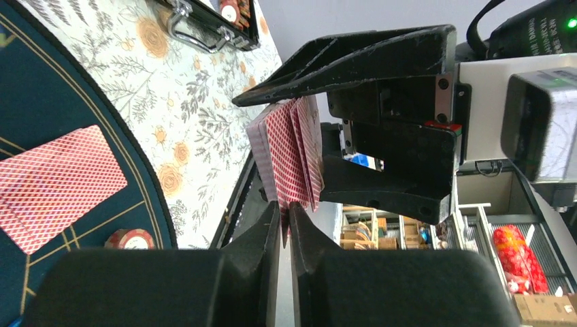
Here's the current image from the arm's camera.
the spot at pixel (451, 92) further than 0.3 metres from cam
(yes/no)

No.

